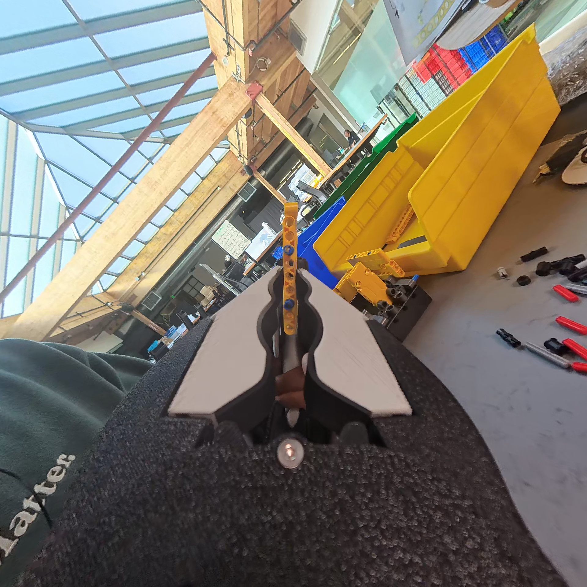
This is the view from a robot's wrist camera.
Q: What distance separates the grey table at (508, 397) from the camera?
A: The grey table at (508, 397) sits about 0.147 metres away.
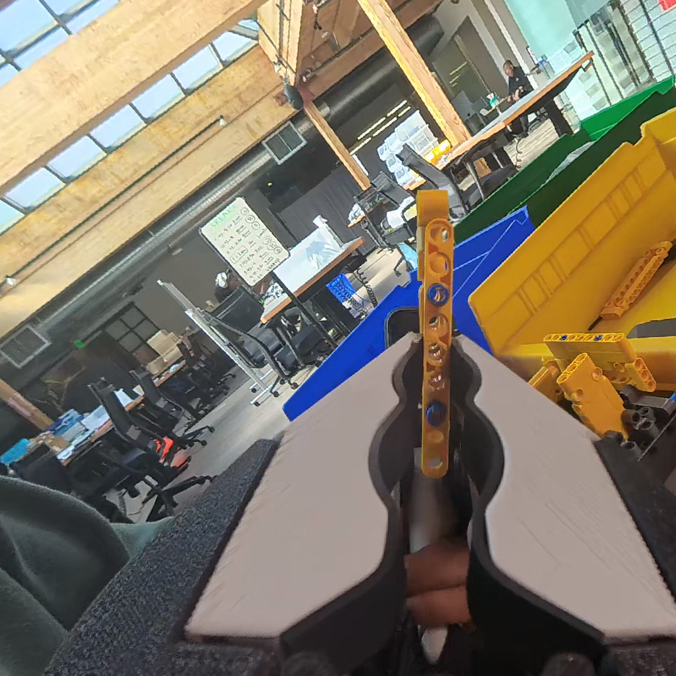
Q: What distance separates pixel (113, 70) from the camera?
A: Pixel (113, 70) sits about 4.950 metres away.
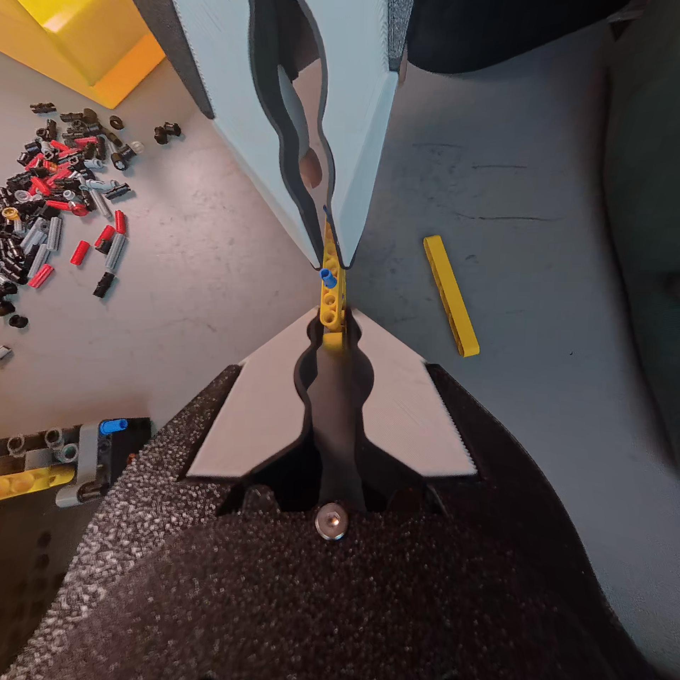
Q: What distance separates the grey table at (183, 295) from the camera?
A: The grey table at (183, 295) sits about 0.171 metres away.
